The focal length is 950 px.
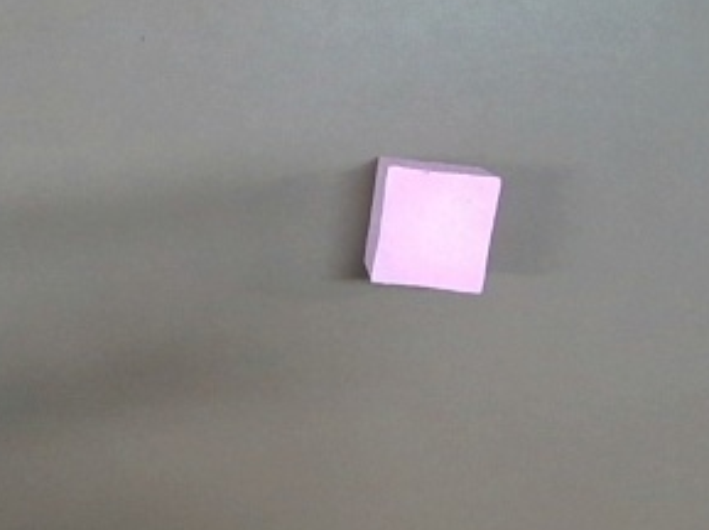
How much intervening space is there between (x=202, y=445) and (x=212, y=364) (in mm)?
53

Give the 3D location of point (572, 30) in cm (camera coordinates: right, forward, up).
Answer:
(12.0, 54.1, 13.1)

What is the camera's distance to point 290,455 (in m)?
0.587

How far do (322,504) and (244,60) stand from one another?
0.904 feet

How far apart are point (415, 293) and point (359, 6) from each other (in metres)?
0.168

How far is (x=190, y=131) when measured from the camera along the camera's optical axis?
54.1 centimetres

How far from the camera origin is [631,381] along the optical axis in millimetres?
588

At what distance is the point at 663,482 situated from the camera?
603 millimetres

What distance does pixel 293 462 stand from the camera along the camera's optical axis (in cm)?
58.7

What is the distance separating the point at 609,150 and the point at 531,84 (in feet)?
0.196

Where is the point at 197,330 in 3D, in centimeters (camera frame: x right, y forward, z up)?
(-9.5, 56.6, -3.9)

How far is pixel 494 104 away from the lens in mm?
547

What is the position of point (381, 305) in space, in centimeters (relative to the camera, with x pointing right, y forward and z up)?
(1.5, 56.9, -2.4)

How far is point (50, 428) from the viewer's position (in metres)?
0.575

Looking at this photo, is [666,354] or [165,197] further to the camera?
[666,354]

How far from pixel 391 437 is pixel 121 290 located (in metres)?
0.187

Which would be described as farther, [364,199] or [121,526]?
[121,526]

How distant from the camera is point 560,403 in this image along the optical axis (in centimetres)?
58.8

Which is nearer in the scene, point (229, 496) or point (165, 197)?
point (165, 197)

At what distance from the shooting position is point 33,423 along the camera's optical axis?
574 mm

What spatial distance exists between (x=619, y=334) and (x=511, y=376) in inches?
2.68
